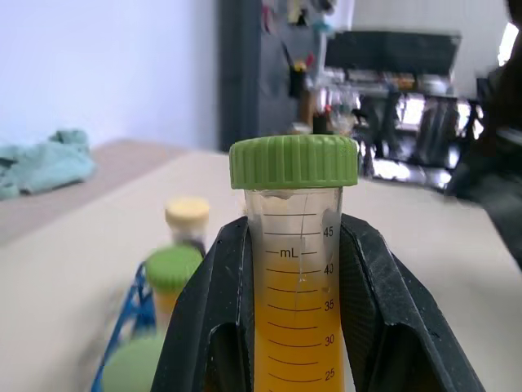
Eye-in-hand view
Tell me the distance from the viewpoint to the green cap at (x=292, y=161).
approx. 2.9 inches
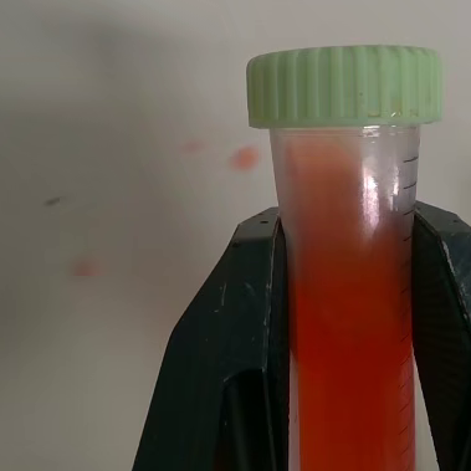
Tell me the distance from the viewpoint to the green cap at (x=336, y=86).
approx. 3.0 inches
